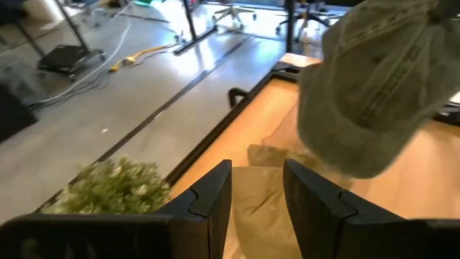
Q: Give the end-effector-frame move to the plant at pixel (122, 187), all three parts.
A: left 174 millimeters / down 140 millimeters / forward 199 millimeters
